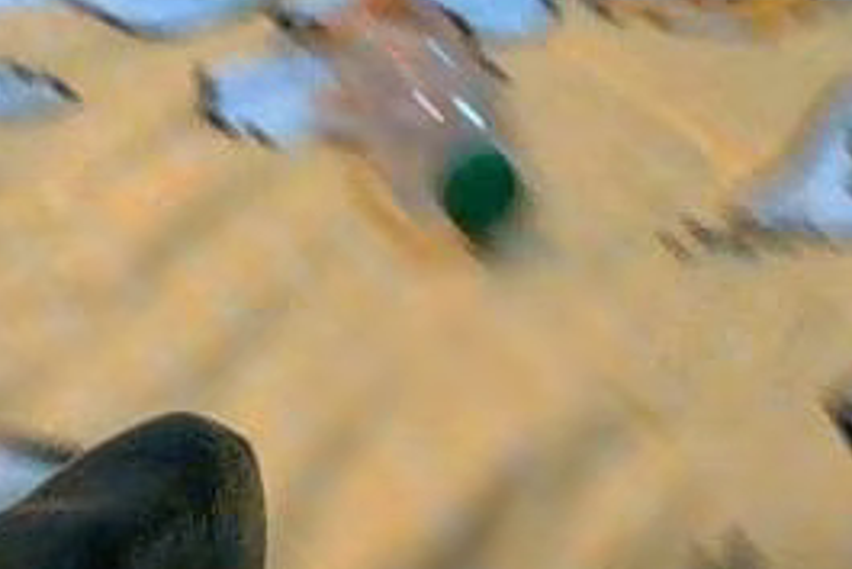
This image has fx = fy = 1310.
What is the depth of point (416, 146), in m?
0.464
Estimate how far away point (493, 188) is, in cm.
42.9
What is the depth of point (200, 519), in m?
0.089
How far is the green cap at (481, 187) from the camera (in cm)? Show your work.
True size: about 2.8 cm
Endpoints: (450, 219), (510, 160)
Apparent size = sqrt((510 - 450)^2 + (219 - 160)^2) = 84 px
Distance = focal length * true size / apparent size = 1310 * 2.8 / 84 = 43.7 cm
